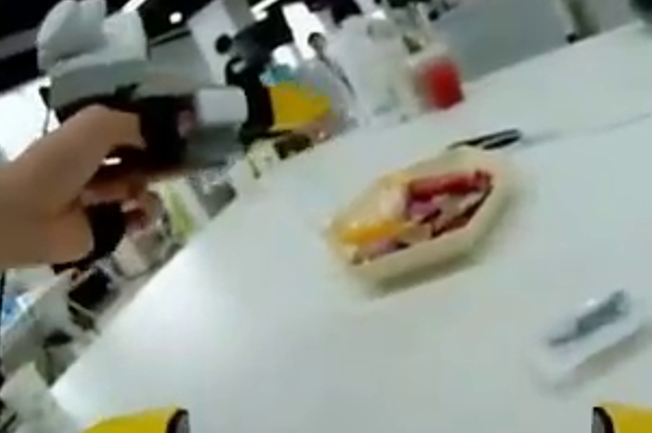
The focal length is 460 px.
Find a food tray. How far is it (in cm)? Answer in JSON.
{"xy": [429, 256], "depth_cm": 37.7}
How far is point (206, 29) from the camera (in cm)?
510.0
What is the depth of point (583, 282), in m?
0.285
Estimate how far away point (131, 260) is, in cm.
404.9
